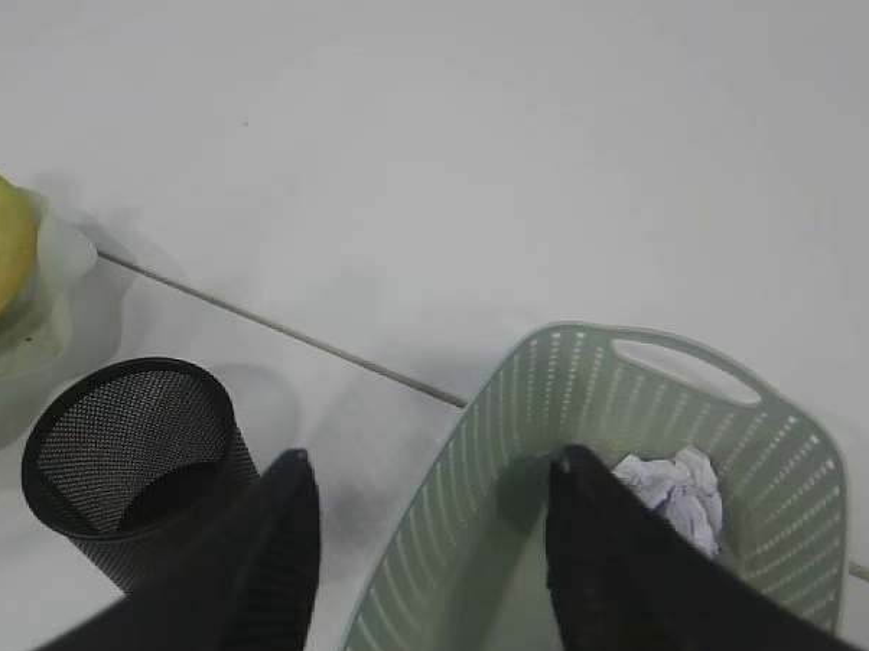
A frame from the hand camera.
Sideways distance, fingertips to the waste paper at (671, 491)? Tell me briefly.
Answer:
Probably 12.1 centimetres to the right.
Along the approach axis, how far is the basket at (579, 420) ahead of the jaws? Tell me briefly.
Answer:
The basket at (579, 420): 22.5 centimetres.
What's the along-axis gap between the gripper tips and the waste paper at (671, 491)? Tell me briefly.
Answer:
Still 17.8 centimetres.
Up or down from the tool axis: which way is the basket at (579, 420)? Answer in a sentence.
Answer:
It's down in the gripper's frame.
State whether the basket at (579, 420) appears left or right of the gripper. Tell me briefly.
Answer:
right
